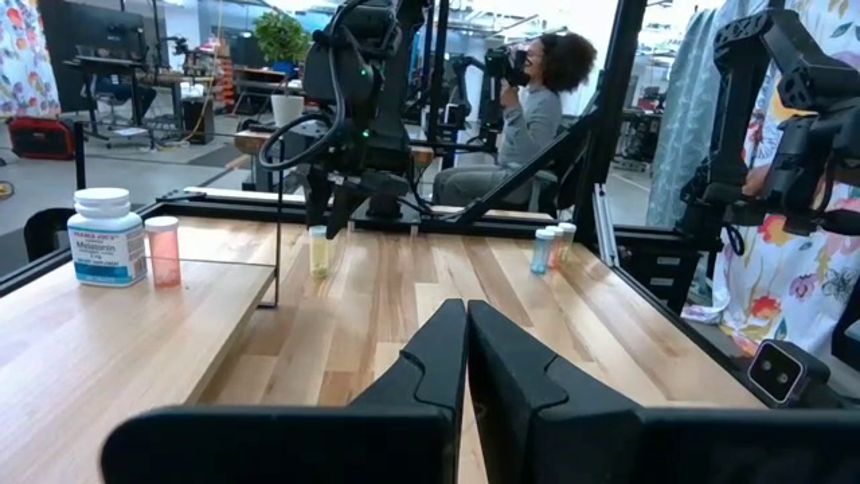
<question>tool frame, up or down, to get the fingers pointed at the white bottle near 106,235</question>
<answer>Down.</answer>
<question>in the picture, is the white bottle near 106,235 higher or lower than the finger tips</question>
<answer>Higher.</answer>
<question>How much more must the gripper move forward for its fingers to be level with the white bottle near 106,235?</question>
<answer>262mm.</answer>
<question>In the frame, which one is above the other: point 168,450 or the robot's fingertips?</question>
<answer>The robot's fingertips.</answer>
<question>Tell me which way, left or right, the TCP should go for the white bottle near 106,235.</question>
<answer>Left.</answer>
